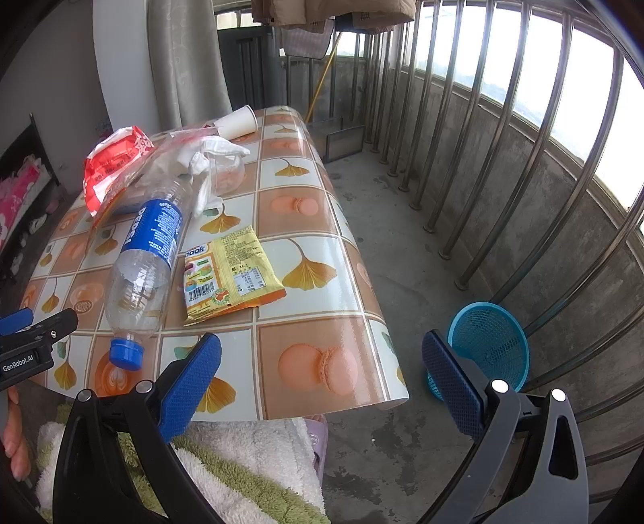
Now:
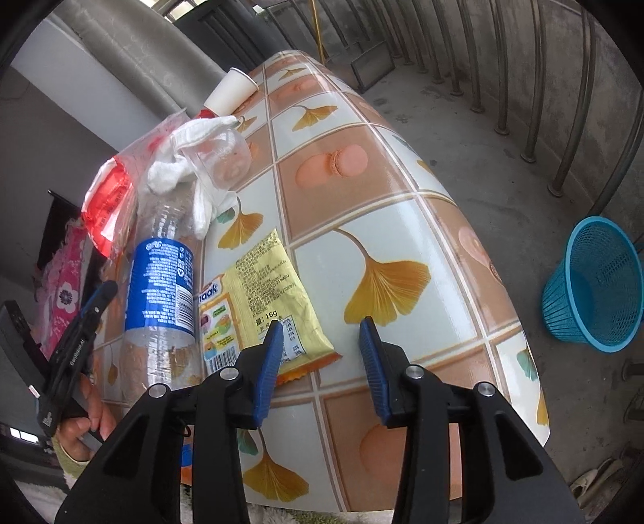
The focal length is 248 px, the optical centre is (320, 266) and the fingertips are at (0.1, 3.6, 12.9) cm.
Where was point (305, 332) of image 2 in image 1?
[266, 274]
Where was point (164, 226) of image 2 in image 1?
[172, 197]
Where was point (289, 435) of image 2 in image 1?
[229, 352]
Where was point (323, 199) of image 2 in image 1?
[285, 221]
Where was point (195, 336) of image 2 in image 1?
[172, 278]
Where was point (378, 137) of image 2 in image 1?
[328, 201]
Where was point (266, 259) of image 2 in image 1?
[243, 238]
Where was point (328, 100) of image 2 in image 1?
[304, 164]
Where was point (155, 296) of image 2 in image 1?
[160, 236]
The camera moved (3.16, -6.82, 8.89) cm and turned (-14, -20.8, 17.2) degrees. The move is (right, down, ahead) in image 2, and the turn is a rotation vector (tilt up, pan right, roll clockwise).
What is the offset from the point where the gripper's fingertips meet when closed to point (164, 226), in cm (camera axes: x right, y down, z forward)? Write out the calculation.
In image 1: (172, 197)
Lens distortion: too large to triangulate
Depth by eye ≈ 18.3 cm
Right of the camera ≈ -13.6 cm
Down from the camera ≈ -3.4 cm
From the fingertips = (right, down, depth) - fingertips = (-13.6, -3.4, 18.3) - (0.1, 3.6, 12.9) = (-13.7, -7.0, 5.4) cm
Between the fingers? no
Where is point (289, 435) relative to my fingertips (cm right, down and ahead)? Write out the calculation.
In image 1: (229, 352)
Lens distortion: too large to triangulate
Depth by eye ≈ 11.8 cm
Right of the camera ≈ -1.8 cm
Down from the camera ≈ 9.8 cm
From the fingertips = (right, down, depth) - fingertips = (-1.8, 9.8, 11.8) - (0.1, 3.6, 12.9) = (-1.9, 6.2, -1.1) cm
Between the fingers? no
